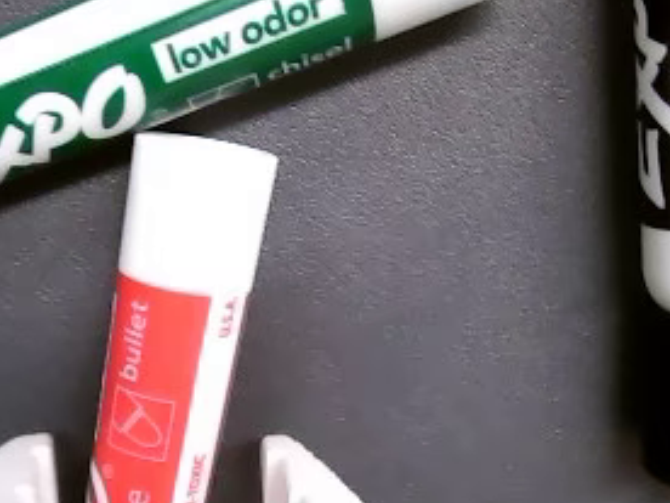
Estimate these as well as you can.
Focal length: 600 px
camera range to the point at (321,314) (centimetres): 11
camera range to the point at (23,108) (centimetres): 8
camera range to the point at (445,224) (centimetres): 11
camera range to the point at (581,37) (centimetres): 11
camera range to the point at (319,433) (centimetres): 12
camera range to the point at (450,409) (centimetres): 12
